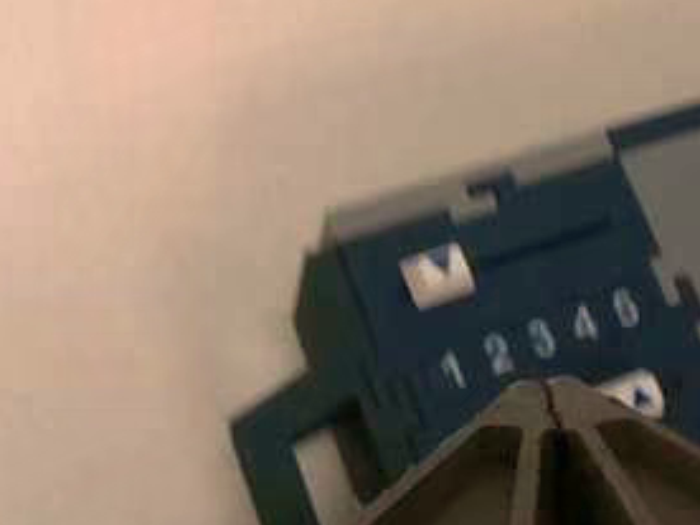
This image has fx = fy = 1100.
**Question:** How far does the camera sit from pixel (x=680, y=308)? Measure in millimeters. No need to be exact. Answer in JSON.
**Answer:** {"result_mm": 348}

**Question:** Give me the range from the camera to pixel (x=8, y=150). Measure in millimeters. No need to be exact. Answer in JSON.
**Answer:** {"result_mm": 431}

**Question:** how far away is pixel (x=123, y=381) from pixel (x=8, y=150)
Measure in millimeters. No need to be exact. Answer in JSON.
**Answer:** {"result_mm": 99}

